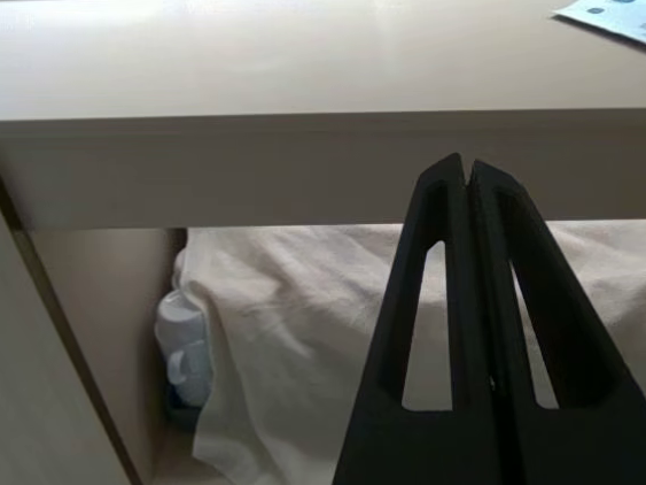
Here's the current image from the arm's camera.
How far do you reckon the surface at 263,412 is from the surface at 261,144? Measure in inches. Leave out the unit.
16.8
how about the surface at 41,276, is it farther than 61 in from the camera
no
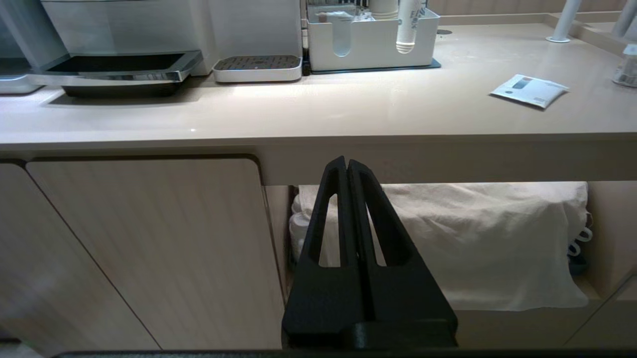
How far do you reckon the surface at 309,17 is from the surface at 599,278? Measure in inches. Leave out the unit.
37.4
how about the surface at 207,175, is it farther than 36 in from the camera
no
